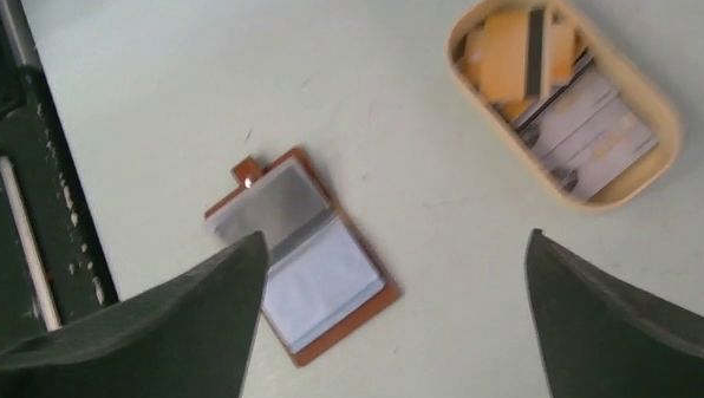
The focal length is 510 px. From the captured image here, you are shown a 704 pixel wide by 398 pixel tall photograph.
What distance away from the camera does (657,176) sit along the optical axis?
0.35 metres

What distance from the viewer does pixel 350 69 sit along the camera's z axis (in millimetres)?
455

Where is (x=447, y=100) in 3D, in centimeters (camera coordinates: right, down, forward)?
(8.1, -8.4, 42.8)

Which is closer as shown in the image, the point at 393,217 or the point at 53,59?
the point at 393,217

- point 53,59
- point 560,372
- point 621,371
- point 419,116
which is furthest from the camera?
point 53,59

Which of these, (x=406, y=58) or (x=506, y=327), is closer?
(x=506, y=327)

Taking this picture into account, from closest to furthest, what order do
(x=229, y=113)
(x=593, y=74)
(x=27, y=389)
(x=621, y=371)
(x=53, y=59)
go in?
(x=27, y=389)
(x=621, y=371)
(x=593, y=74)
(x=229, y=113)
(x=53, y=59)

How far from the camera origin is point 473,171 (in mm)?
413

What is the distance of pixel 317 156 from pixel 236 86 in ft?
0.34

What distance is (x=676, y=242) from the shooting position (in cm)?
36.6

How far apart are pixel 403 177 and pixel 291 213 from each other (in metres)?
0.10

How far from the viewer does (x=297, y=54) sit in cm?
47.0

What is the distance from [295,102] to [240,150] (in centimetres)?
6.6

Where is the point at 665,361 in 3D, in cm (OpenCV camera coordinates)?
(4.6, 2.4, 7.0)

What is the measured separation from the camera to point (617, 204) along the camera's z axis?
35.3 centimetres

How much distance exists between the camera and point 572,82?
1.261ft

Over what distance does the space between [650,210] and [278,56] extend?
345 mm

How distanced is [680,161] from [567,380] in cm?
34.2

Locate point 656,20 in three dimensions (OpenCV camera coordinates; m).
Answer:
(0.251, -0.148, 0.394)

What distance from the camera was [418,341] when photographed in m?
0.41

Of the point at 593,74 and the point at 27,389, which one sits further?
the point at 593,74

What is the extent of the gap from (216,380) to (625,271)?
13.89 inches

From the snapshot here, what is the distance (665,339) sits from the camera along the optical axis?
0.240 ft
